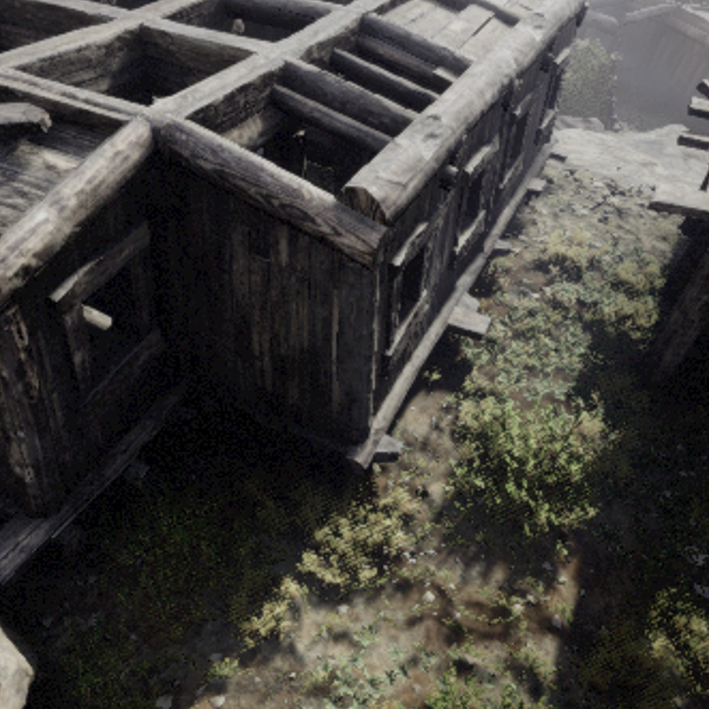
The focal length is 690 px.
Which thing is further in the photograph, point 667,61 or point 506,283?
point 667,61

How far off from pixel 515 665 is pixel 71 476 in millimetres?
4678

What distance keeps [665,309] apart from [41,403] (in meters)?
9.35

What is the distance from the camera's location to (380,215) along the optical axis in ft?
19.9

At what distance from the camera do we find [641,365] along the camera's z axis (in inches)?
380

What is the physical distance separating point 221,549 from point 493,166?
6514mm

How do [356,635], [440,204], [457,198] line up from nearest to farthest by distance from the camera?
1. [356,635]
2. [440,204]
3. [457,198]

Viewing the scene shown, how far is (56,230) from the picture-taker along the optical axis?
5.51 meters

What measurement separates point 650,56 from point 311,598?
30.6m

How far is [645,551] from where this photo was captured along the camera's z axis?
7.49 m

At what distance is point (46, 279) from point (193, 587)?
3346 millimetres

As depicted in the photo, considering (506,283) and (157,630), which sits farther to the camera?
(506,283)

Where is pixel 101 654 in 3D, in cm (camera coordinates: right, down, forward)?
(-236, 278, 623)

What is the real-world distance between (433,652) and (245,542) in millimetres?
2092

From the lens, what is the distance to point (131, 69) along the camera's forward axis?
8.61 metres

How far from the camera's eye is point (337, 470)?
8012mm

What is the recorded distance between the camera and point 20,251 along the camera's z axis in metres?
5.25

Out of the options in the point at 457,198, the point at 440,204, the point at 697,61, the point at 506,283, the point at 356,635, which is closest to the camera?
the point at 356,635

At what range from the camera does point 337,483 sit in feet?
26.2

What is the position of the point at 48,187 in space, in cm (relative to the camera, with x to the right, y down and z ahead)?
(-272, -148, 593)

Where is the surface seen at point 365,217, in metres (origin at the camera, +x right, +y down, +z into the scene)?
(0.08, -1.22, 6.13)

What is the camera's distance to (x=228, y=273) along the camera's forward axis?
7.03m

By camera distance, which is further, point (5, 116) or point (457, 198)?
point (457, 198)
